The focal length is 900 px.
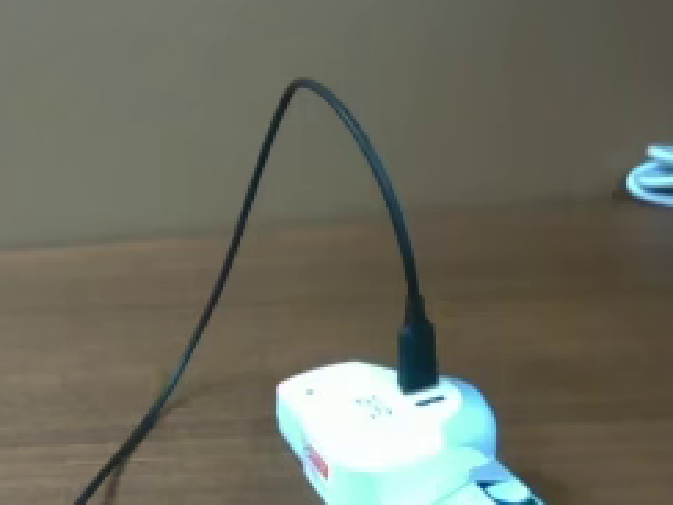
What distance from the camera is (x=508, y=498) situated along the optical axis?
343 mm

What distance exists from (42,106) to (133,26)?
8.1 cm

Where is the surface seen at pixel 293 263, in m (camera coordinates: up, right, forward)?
(-0.007, -0.029, 0.580)

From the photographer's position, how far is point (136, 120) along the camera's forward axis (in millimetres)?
590

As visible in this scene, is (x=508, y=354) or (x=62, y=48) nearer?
(x=508, y=354)

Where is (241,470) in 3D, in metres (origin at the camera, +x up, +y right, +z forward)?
(-0.096, -0.043, 0.393)

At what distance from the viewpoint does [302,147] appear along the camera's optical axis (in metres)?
0.619

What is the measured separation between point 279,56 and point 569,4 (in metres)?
0.188

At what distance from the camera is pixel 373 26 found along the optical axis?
1.939ft

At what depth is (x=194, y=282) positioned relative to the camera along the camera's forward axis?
558mm

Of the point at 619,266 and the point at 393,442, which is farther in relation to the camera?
the point at 619,266

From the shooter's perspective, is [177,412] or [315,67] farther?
[315,67]

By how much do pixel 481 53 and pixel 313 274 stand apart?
186 millimetres

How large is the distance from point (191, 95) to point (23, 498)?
0.305 meters

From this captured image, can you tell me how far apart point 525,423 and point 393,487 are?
122 millimetres

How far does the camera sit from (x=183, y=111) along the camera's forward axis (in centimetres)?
59.4

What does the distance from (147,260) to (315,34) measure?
184 millimetres

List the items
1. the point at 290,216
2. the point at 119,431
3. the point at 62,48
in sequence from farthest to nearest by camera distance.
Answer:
the point at 290,216, the point at 62,48, the point at 119,431

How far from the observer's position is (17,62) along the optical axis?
0.559 metres

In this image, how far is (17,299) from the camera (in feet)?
1.777

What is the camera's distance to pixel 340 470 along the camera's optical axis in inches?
12.68

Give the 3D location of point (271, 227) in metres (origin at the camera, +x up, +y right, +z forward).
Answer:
(0.017, -0.047, 0.630)

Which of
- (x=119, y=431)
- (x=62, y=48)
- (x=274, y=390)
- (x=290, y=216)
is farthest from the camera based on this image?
(x=290, y=216)
